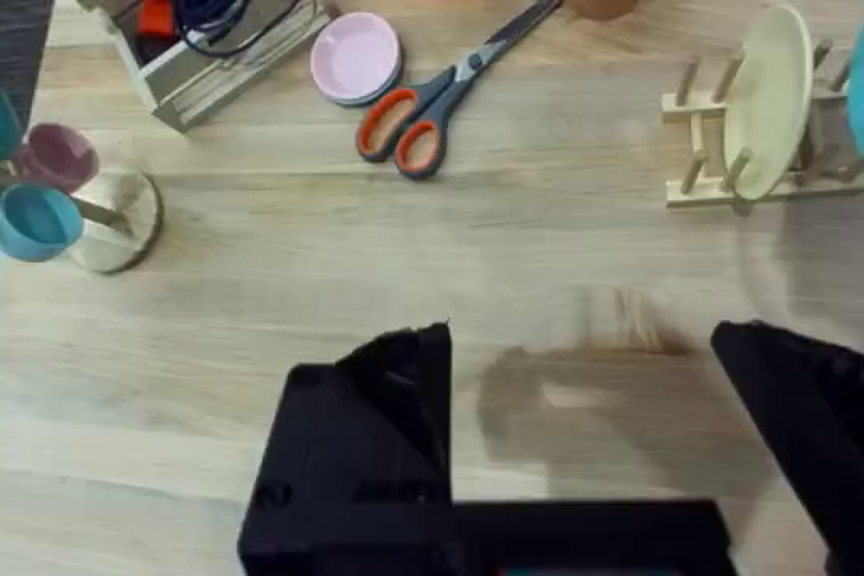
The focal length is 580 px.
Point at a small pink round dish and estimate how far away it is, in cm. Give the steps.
Position in the image: (356, 58)
Endpoints: (316, 87), (396, 30)
Size in pixels = √((396 − 316)² + (87 − 30)²) = 98 px
Physical size ≈ 8.2 cm
Depth = focal length × physical size / size in pixels = 580 × 8.2 / 98 = 48.5 cm
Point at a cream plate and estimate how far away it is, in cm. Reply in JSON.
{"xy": [772, 101], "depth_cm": 35.1}
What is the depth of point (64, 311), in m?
0.53
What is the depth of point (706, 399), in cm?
39.9
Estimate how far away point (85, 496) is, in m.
0.49
